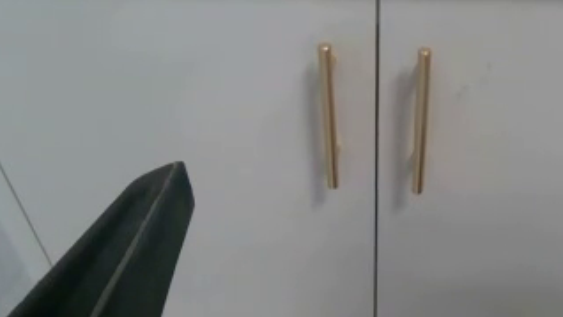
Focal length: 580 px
nearer of the surface at x=372, y=55 and the surface at x=284, y=181 = the surface at x=372, y=55
less depth (the surface at x=484, y=66 vs the surface at x=53, y=199) = the surface at x=484, y=66
the surface at x=108, y=156 z-depth = 60.8 centimetres
real distance the surface at x=273, y=39 to the surface at x=108, y=156 = 22.4 centimetres
the surface at x=91, y=77 observed depth = 55.5 centimetres
viewer distance to the surface at x=273, y=39 = 49.3 centimetres
